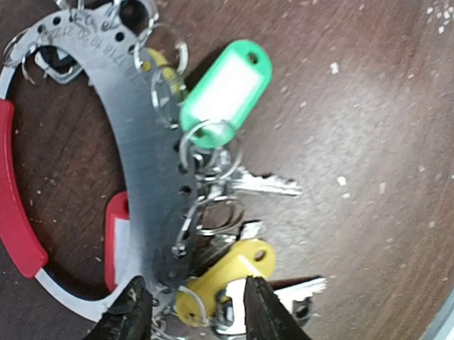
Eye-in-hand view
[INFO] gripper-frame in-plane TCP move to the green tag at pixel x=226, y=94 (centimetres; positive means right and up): (1, 6)
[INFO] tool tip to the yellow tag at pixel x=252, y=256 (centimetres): 3
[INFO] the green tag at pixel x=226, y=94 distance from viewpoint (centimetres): 11
